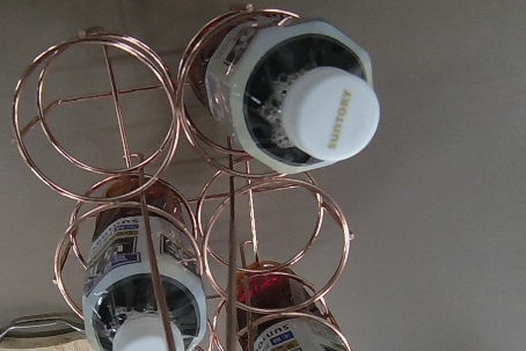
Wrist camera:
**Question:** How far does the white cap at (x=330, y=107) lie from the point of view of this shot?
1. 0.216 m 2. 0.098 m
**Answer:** 1

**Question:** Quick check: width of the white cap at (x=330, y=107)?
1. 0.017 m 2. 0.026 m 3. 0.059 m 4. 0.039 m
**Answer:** 4

